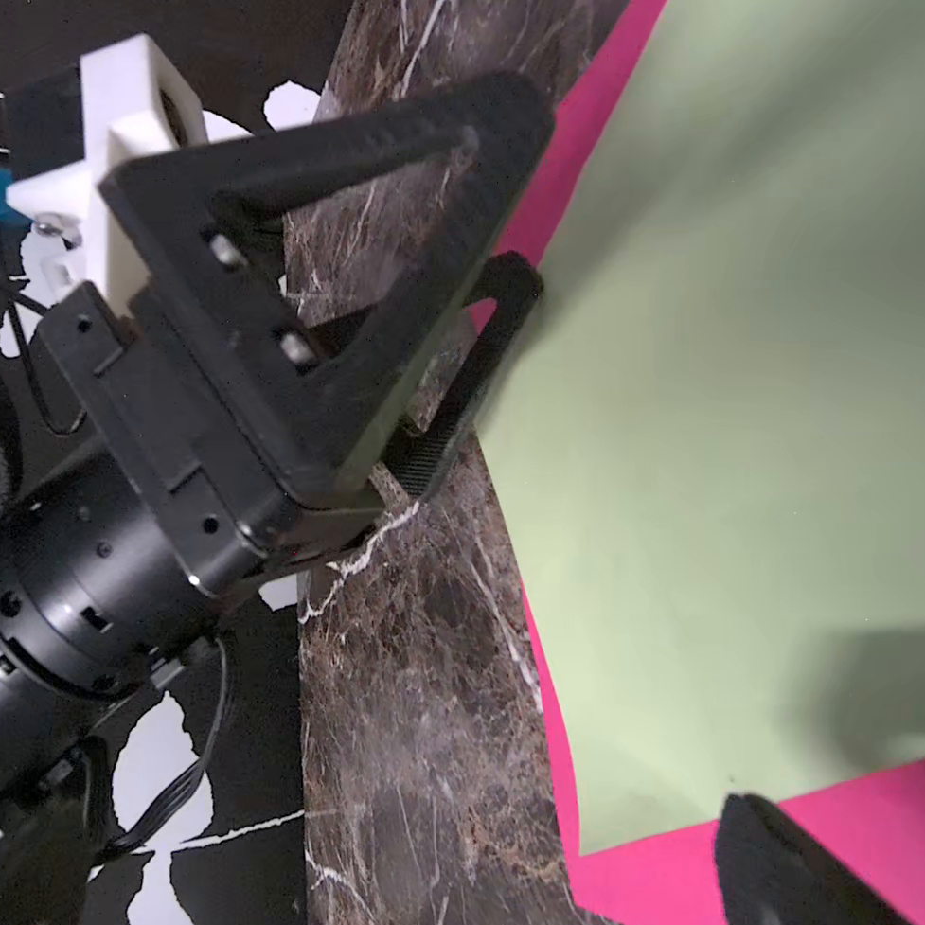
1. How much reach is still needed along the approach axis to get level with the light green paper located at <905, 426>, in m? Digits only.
0.033
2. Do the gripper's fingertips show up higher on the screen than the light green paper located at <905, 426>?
no
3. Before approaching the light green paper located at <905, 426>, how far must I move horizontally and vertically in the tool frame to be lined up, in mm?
81 right, 43 up
